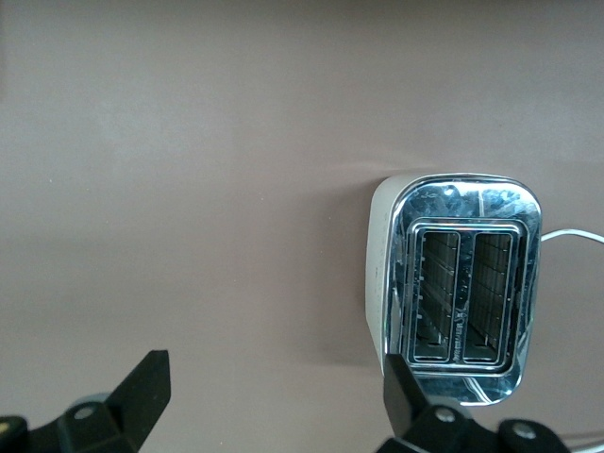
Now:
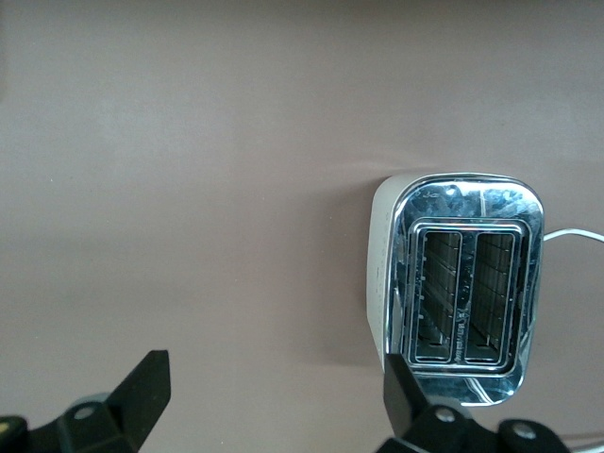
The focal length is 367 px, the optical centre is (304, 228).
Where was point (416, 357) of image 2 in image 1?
[415, 356]
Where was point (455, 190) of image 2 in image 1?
[453, 190]
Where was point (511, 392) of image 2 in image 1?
[509, 391]
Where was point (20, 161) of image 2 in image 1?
[19, 162]
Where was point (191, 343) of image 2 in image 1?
[190, 344]
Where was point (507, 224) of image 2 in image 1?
[505, 224]
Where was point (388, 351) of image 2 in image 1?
[387, 351]
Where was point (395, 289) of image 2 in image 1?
[394, 289]
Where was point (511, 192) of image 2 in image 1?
[509, 193]
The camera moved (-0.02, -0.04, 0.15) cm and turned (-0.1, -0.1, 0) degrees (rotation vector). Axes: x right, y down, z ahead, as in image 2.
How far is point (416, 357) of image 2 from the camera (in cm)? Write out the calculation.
In image 1: (415, 356)
Lens distortion: small
With the camera's turn undone = (415, 356) rotated by (0.1, 0.1, 0) degrees = (416, 355)
Parallax in y = 355 - 357 = -2 px, too small to triangulate
Estimated depth ~ 38.6 cm
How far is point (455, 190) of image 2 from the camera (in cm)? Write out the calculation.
In image 1: (453, 190)
Lens distortion: small
With the camera's turn undone = (453, 190) rotated by (0.1, 0.1, 0) degrees = (454, 189)
Parallax in x = 454 - 455 = -1 px, too small to triangulate
Estimated depth ~ 35.2 cm
